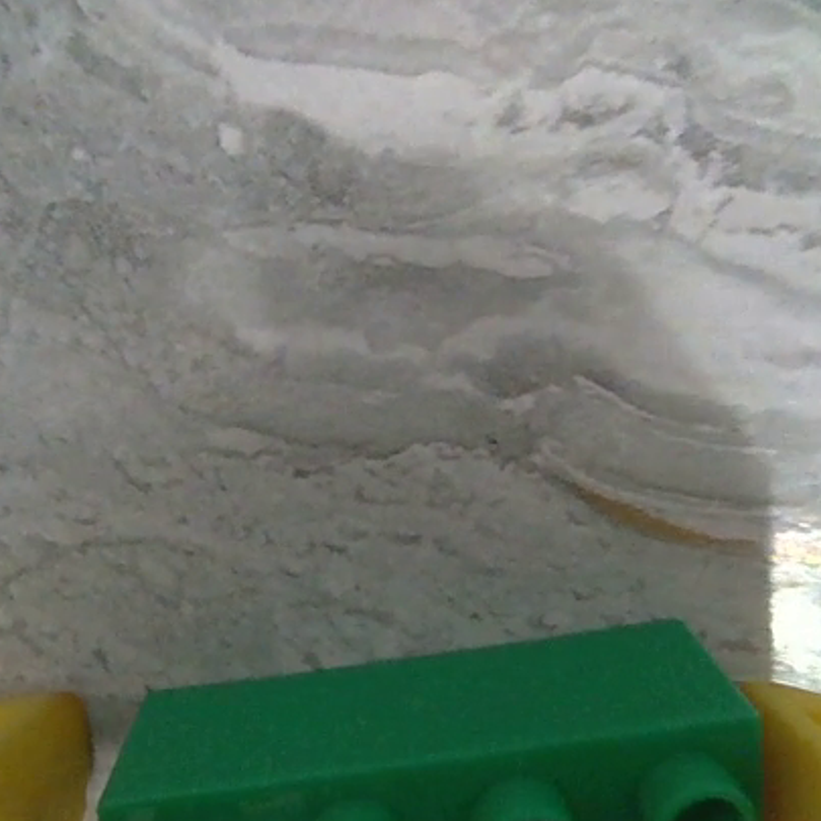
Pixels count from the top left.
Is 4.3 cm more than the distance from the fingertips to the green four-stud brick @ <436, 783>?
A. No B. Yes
B. Yes

